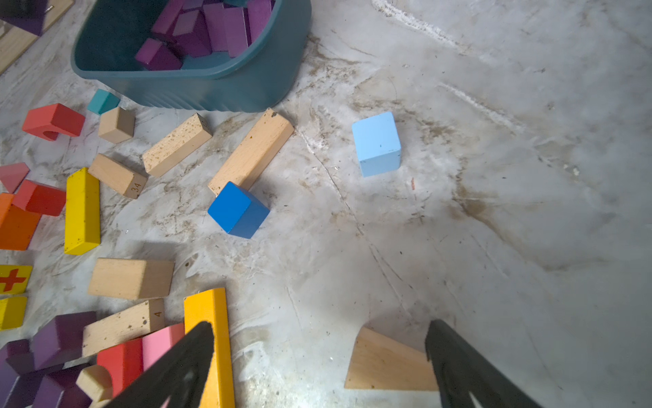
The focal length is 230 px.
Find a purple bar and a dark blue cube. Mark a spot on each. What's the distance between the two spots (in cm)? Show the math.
Purple bar: at (191, 31), depth ≈ 24.7 cm
Dark blue cube: at (236, 210), depth ≈ 17.4 cm
Difference across the image ≈ 19.4 cm
Depth difference = 24.7 − 17.4 = 7.3 cm
Straight-line distance = √(difference across the image² + depth difference²) = √(19.4² + 7.3²) = 20.7 cm
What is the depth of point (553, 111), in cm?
15.9
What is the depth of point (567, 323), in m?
0.13
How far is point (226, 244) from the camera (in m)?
0.20
